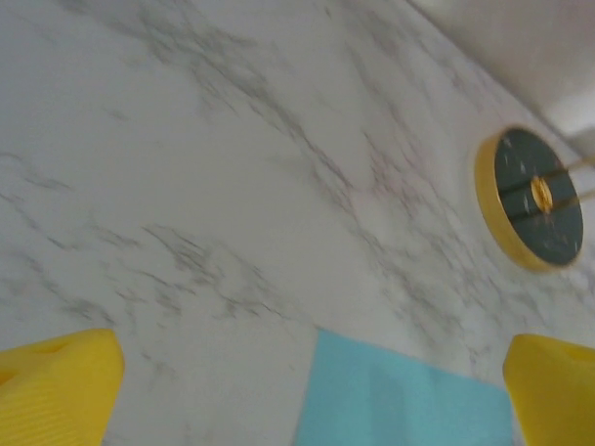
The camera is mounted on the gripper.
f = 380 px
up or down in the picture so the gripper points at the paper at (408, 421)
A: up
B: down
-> B
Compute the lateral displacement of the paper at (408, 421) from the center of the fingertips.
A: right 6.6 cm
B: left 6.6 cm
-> A
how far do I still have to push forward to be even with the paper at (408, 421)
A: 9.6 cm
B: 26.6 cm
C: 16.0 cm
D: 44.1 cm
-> A
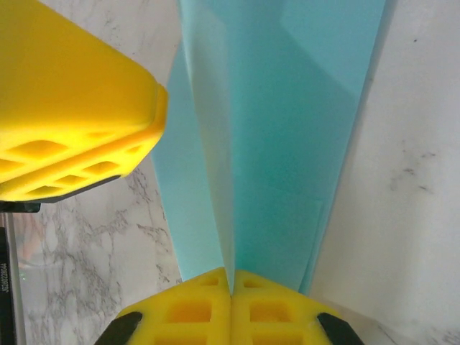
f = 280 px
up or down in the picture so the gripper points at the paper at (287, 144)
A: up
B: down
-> A
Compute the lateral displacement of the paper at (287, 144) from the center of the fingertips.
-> Right 1.9 cm.
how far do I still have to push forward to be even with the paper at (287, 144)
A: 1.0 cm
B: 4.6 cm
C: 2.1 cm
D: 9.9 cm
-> C
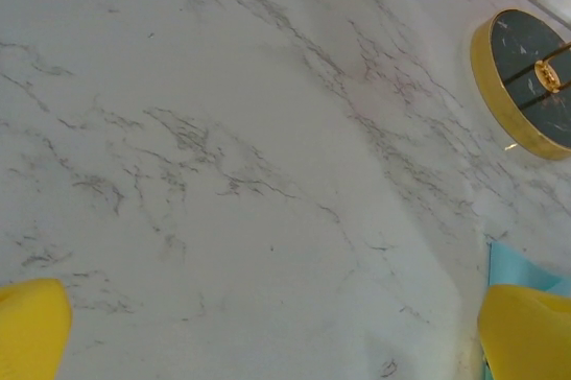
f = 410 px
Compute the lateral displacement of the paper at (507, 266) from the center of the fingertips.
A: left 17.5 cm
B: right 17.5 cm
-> B
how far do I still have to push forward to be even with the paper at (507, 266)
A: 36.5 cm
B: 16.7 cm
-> B
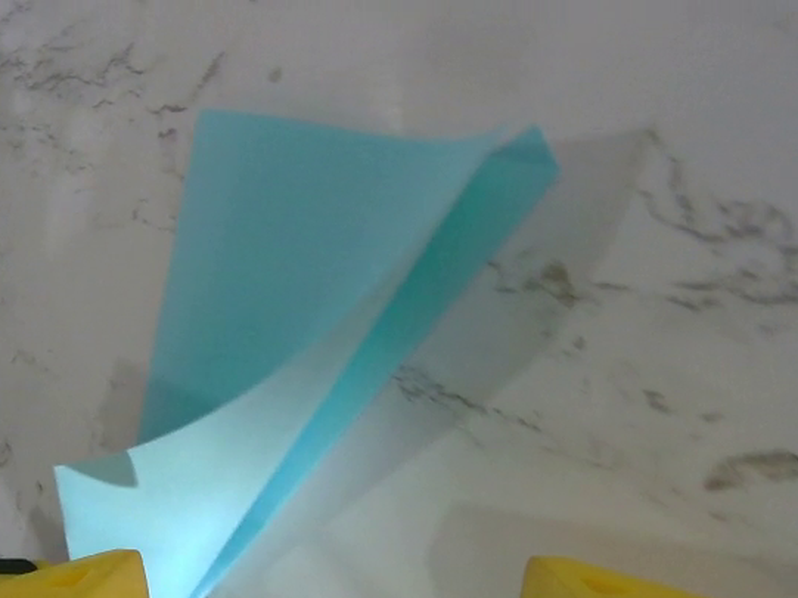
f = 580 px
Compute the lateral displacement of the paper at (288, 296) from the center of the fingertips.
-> Left 1.1 cm.
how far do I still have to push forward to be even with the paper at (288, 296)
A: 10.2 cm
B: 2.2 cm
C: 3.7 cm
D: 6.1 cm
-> D
